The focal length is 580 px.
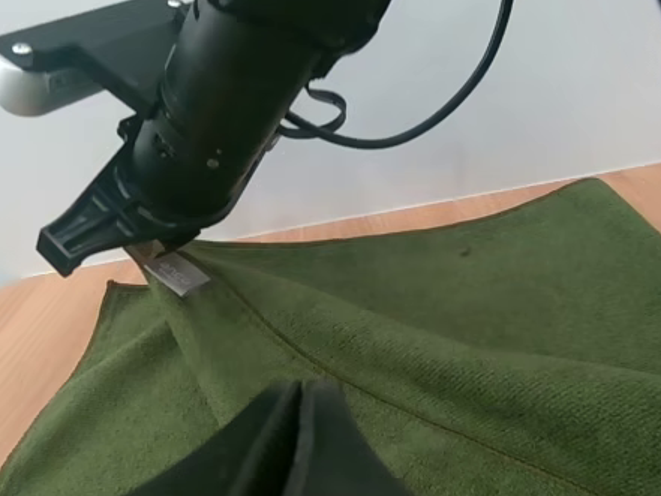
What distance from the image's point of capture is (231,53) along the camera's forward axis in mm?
229

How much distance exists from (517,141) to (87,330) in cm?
35.9

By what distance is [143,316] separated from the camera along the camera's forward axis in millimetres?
423

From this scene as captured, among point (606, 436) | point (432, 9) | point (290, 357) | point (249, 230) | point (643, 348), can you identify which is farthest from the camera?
point (249, 230)

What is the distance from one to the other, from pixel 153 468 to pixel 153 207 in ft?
0.438

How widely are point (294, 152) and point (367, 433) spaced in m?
0.254

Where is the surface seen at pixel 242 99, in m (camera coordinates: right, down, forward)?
(-0.037, -0.062, 0.246)

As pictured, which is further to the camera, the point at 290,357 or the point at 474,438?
the point at 290,357

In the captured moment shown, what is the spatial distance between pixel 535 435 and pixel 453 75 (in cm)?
27.6

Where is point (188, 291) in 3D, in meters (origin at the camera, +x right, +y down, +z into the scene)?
(-0.088, 0.027, 0.365)

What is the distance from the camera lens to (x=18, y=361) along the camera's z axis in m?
0.420

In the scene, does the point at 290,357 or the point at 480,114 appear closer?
the point at 290,357

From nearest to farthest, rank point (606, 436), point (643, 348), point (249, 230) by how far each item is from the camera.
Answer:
point (606, 436)
point (643, 348)
point (249, 230)

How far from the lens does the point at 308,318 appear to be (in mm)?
352

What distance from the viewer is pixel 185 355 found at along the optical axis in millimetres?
354

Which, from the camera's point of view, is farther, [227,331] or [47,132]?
[47,132]

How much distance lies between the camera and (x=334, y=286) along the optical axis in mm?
403

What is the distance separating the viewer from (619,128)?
1.473 feet

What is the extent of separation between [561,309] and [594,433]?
0.328ft

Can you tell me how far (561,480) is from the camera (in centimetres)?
23.8

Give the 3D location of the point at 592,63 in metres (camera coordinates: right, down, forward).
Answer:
(0.196, -0.138, 0.424)

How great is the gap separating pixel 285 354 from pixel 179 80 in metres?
0.166

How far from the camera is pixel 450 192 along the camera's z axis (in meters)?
0.484
